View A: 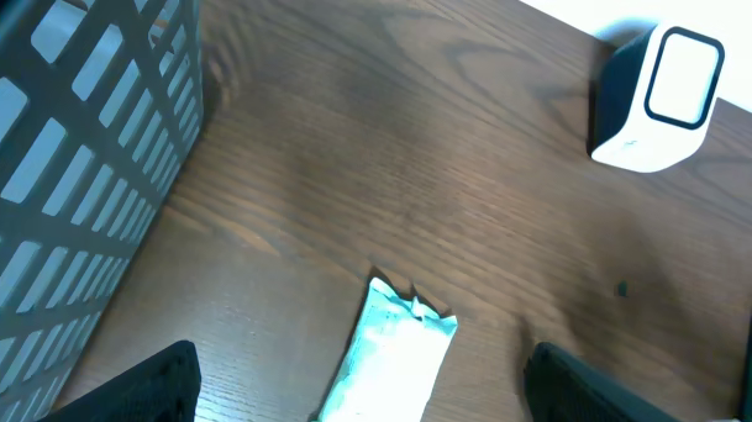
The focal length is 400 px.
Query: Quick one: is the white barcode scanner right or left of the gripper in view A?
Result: right
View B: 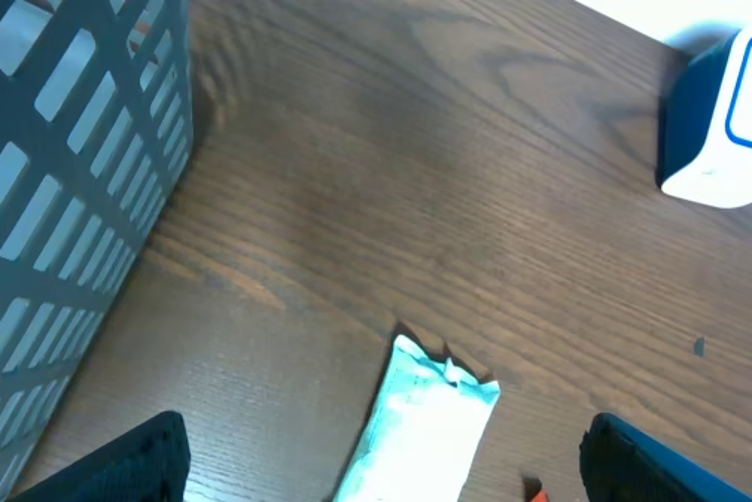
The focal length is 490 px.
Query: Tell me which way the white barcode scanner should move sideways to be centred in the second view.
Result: left
